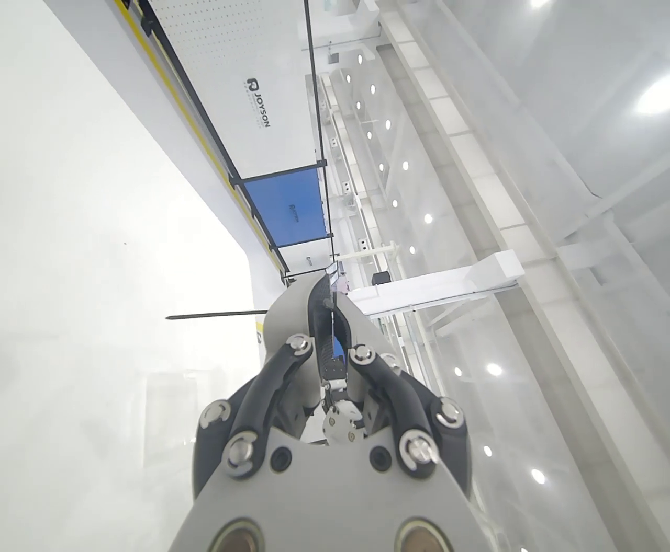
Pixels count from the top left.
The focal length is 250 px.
In the real scene, the point at (302, 99) and the point at (268, 222) are separated by 151.5cm, point to point.
In the real scene, the point at (530, 166) and the point at (290, 336) are separated by 328.4cm, point to point.
In the real scene, the point at (301, 328) and the point at (387, 497) are separated by 6.6cm, point to point.
Measured from the camera, the point at (268, 222) is 318.2cm away.
The point at (301, 328) has a depth from the camera of 10.5cm.
Between the point at (302, 99) and the point at (290, 336), the one more in the foreground is the point at (290, 336).
